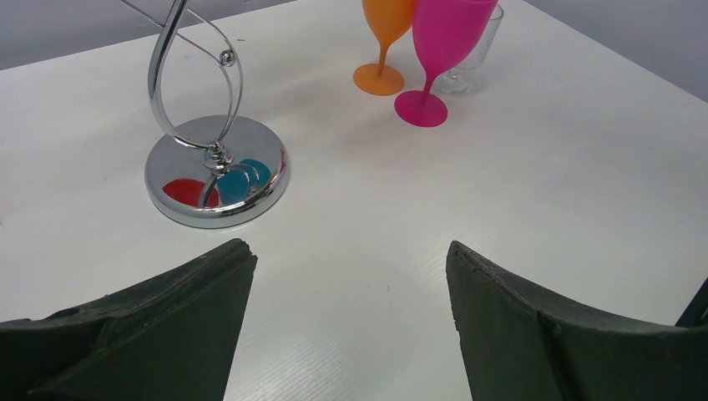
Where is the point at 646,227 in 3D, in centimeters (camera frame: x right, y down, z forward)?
(34.1, 2.7, 42.5)

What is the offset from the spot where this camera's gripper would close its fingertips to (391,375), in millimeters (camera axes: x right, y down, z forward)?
(31, 124, 148)

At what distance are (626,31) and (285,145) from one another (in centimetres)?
66.1

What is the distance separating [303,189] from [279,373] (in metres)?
0.187

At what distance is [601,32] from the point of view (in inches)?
26.81

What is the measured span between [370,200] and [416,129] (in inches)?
5.33

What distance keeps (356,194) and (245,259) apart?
268 millimetres

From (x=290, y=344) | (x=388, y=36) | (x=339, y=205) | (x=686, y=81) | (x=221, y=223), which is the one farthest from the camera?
(x=686, y=81)

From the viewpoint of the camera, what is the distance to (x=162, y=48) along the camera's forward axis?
0.872ft

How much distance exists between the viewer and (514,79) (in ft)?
1.867

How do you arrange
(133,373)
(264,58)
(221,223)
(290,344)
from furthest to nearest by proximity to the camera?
(264,58) > (221,223) > (290,344) > (133,373)

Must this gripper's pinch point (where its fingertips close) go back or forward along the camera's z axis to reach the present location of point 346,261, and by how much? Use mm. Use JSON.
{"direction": "forward", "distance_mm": 202}

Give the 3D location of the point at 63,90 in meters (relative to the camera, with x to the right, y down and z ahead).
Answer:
(-0.364, -0.141, 0.441)

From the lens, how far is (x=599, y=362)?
5.2 centimetres

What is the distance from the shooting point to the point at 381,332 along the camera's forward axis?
0.316m

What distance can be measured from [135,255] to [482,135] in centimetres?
42.3

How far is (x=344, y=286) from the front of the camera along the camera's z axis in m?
0.338

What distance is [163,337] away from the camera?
0.083 m

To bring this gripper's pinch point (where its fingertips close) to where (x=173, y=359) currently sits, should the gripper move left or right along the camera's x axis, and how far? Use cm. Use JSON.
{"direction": "left", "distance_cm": 4.1}

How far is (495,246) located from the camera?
15.11 inches

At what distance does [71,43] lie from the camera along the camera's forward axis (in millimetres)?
502

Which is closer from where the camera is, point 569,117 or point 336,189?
point 336,189

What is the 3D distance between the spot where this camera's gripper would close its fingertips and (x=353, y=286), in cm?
19.8

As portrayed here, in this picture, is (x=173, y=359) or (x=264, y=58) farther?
(x=264, y=58)

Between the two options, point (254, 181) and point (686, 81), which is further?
point (686, 81)

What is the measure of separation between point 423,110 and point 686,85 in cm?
49.7

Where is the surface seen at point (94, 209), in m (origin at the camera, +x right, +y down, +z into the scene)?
(-0.261, 0.004, 0.353)
